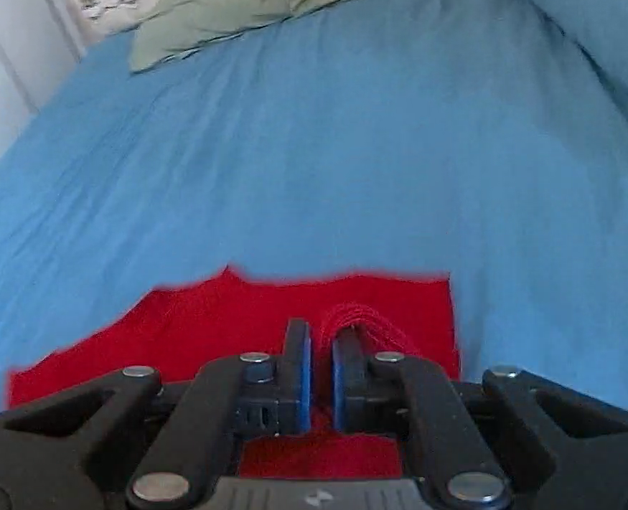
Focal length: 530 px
further back: the spot at pixel (595,342) or the spot at pixel (169,161): spot at pixel (169,161)
pixel of the garment: (194,331)
line length the spot at pixel (329,299) to the spot at pixel (169,275) (centimeters): 21.3
